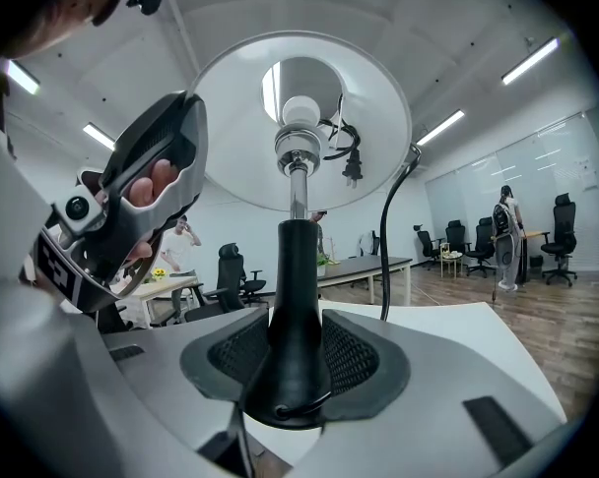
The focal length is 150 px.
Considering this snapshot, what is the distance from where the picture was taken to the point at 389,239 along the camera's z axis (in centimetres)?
345.8

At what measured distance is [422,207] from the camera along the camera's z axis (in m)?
3.661

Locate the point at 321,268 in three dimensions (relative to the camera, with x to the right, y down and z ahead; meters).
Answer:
(0.198, 0.267, 1.305)

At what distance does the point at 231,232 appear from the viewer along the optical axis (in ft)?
9.980

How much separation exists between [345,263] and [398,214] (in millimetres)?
2870

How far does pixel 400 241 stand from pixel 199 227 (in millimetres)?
4921

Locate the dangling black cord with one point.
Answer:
(384,236)

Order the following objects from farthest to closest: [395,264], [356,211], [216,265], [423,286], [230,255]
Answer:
[356,211] → [216,265] → [423,286] → [230,255] → [395,264]

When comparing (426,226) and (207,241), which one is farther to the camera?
(426,226)

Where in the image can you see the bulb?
(301, 111)

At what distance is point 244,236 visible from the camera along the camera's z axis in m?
3.069

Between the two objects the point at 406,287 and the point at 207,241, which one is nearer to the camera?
the point at 406,287

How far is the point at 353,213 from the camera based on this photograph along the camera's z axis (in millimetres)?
3413

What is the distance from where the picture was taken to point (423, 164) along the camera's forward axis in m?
3.246

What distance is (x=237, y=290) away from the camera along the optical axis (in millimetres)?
1402

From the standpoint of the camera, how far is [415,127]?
2.624 metres

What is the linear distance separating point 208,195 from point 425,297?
15.228 feet

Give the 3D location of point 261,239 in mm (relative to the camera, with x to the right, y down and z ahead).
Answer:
(-806, 11, 3103)

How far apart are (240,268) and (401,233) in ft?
12.802
